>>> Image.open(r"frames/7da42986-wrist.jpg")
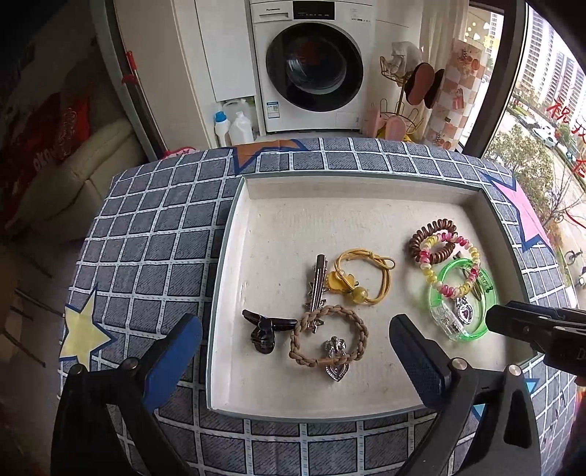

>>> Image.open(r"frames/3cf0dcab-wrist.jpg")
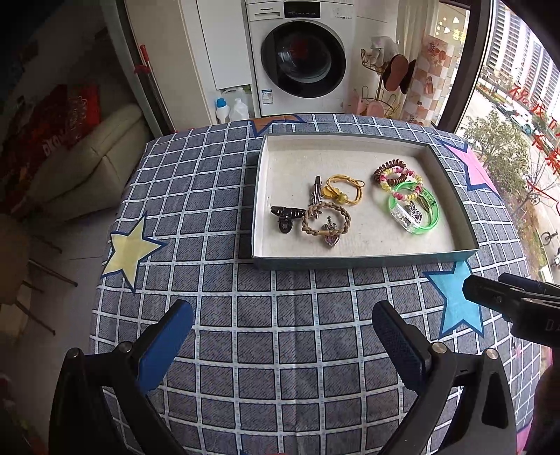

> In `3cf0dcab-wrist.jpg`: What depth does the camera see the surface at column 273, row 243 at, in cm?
about 25.4 centimetres
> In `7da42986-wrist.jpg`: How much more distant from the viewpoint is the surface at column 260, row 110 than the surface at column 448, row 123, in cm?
about 44.2 centimetres
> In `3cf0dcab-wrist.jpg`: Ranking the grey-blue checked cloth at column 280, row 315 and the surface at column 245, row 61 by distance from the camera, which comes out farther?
the surface at column 245, row 61
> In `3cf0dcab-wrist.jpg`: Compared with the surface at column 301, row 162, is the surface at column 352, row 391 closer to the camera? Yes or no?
yes
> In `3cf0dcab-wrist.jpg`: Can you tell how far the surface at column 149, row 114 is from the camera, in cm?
about 89.3 centimetres
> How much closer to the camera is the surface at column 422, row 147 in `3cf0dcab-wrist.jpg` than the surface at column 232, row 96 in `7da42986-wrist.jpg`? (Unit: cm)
73.0 centimetres
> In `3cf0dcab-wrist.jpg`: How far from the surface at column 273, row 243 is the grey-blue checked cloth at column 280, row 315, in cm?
about 8.4 centimetres
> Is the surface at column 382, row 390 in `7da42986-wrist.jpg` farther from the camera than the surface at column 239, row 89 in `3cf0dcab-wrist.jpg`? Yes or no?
no
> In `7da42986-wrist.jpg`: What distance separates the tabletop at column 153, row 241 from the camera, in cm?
about 22.5 centimetres
